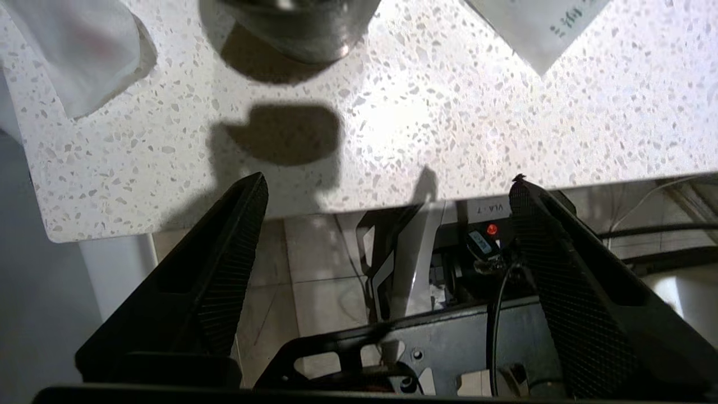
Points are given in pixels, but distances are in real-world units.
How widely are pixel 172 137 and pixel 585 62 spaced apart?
9.25 inches

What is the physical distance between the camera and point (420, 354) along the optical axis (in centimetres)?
27.6

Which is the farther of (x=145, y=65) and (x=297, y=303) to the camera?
(x=297, y=303)

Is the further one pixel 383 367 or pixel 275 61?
pixel 383 367

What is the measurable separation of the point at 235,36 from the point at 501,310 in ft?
0.847

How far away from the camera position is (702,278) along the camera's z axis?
0.276 metres

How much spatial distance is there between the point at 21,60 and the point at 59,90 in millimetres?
24

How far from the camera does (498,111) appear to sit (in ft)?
0.678

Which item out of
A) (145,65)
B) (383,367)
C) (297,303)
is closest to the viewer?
(145,65)

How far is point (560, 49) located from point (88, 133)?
0.256m

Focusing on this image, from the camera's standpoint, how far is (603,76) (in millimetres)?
206

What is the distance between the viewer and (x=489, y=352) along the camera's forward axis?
0.274 meters

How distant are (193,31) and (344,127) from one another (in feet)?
0.303

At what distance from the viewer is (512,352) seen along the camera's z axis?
0.276m

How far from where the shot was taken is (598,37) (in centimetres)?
20.1

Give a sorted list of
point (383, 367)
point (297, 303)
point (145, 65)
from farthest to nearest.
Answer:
point (297, 303) > point (383, 367) > point (145, 65)

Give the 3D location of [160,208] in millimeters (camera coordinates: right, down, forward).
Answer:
(-113, 1, 206)

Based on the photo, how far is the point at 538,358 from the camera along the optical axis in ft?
0.908

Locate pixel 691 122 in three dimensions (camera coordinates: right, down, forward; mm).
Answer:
(199, -50, 214)

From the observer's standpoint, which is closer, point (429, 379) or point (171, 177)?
point (171, 177)

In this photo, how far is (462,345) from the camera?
0.279m

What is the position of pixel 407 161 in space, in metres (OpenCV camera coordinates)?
(0.028, -0.026, 0.209)

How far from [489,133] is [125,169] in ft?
0.677
